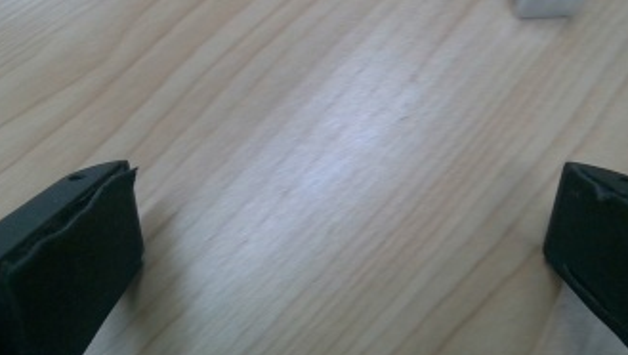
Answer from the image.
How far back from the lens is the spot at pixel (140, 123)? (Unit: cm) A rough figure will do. The depth is 11 cm.
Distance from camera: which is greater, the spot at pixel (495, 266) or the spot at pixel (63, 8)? My answer is the spot at pixel (63, 8).
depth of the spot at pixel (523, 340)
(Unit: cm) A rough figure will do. Maybe 9 cm.
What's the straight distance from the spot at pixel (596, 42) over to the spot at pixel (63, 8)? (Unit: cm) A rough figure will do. Roughly 16 cm in a straight line.
